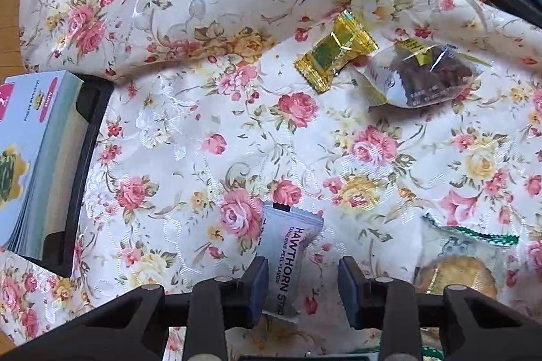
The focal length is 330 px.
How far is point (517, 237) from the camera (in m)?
0.176
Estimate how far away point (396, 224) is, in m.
0.192
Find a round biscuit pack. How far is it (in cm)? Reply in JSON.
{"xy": [457, 266], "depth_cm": 16.4}
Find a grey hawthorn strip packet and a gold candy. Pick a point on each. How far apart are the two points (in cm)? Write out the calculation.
Grey hawthorn strip packet: pixel (290, 257), depth ≈ 17.9 cm
Gold candy: pixel (336, 49), depth ≈ 19.2 cm
Difference across the image ≈ 12.6 cm
Depth difference = 19.2 - 17.9 = 1.3 cm
Distance = √(difference across the image² + depth difference²) = √(12.6² + 1.3²) = 12.7 cm
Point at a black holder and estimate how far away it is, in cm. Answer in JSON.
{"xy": [82, 170], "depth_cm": 20.5}
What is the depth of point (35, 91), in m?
0.181
